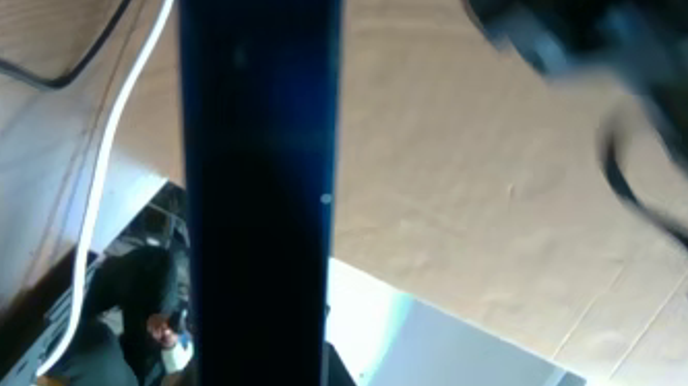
[request] ok so the point at x=63, y=73 and the point at x=422, y=341, which one is further away from the camera in this shot
[1] the point at x=63, y=73
[2] the point at x=422, y=341
[reply] [2] the point at x=422, y=341
[request] Depth reading at the point at x=401, y=15?
[1] 17.4 inches
[2] 60.9 inches
[3] 32.6 inches
[4] 9.3 inches
[reply] [3] 32.6 inches
[request] depth of the point at x=480, y=79 relative to the point at x=46, y=331, how much more
[1] 7.7 inches
[2] 13.9 inches
[reply] [2] 13.9 inches
[request] what depth is the point at x=422, y=195 at
[1] 17.5 inches
[2] 12.3 inches
[3] 35.6 inches
[4] 25.0 inches
[reply] [3] 35.6 inches
[request] From where this photo was taken, how far away is the point at x=525, y=265?
[1] 36.3 inches
[2] 21.6 inches
[3] 12.8 inches
[reply] [1] 36.3 inches
[request] I'd like to know the distance between the point at x=422, y=341 and the point at x=480, y=79.
[1] 119.6 inches
[2] 229.0 inches
[3] 62.4 inches
[4] 438.7 inches
[reply] [1] 119.6 inches
